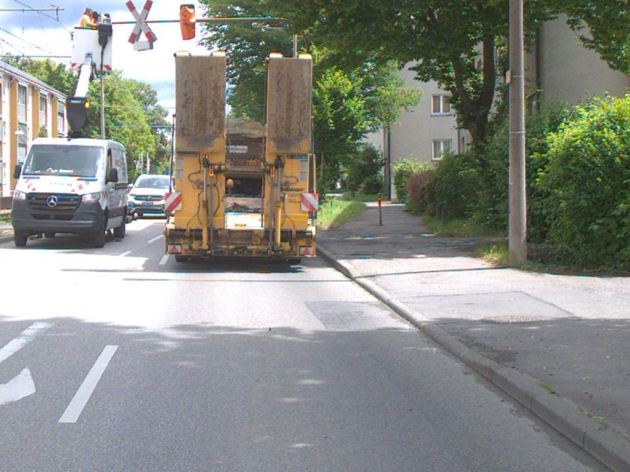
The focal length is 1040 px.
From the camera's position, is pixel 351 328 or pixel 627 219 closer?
pixel 351 328

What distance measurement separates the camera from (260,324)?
11237mm

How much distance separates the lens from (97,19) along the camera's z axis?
1202 inches

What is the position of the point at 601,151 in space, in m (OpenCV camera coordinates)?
(4.38, -1.24, 16.21)

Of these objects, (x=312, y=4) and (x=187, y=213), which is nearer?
(x=187, y=213)

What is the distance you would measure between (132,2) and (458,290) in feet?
64.2

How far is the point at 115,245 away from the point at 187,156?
23.3ft

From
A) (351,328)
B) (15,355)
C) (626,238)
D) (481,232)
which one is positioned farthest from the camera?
(481,232)

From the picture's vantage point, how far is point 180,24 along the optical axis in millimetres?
30152

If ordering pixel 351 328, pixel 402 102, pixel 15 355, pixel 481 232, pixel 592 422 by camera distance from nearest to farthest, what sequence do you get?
pixel 592 422 → pixel 15 355 → pixel 351 328 → pixel 481 232 → pixel 402 102

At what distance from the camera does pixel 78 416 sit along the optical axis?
22.6 feet

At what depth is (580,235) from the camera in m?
16.6

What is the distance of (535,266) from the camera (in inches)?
647

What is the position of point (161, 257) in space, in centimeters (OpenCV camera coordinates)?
(-293, 40, 1990)

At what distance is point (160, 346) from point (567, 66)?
1964cm

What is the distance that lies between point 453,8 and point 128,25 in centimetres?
1140

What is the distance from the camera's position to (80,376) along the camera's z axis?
814 cm

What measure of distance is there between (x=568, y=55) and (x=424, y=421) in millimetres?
21540

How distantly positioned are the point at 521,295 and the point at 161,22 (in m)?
20.0

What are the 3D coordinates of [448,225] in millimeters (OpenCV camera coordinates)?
(3358, -273, 26564)

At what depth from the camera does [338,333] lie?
1064cm

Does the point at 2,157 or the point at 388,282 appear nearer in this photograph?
the point at 388,282

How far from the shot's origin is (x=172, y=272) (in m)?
17.2
